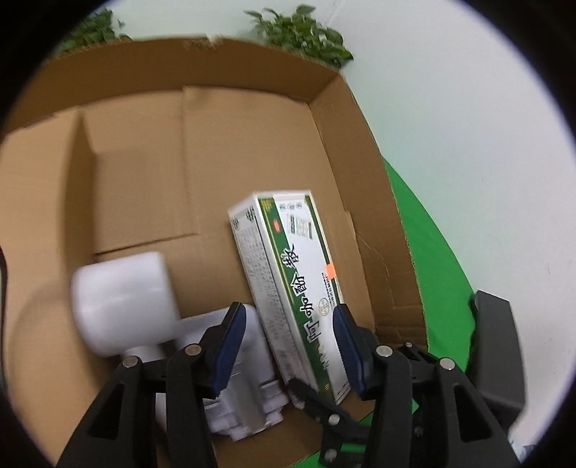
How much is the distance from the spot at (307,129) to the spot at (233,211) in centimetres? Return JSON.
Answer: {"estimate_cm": 16.3}
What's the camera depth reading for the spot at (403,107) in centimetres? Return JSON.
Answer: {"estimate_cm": 50.4}
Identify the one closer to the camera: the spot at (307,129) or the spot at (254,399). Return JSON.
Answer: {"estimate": "spot at (254,399)"}
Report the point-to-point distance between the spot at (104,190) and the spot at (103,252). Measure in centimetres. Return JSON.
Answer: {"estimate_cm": 5.1}
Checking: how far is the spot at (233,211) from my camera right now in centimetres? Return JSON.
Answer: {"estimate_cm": 14.8}
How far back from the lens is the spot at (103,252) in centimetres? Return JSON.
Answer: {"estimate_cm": 12.0}
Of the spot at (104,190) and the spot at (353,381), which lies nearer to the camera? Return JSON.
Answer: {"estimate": "spot at (353,381)"}
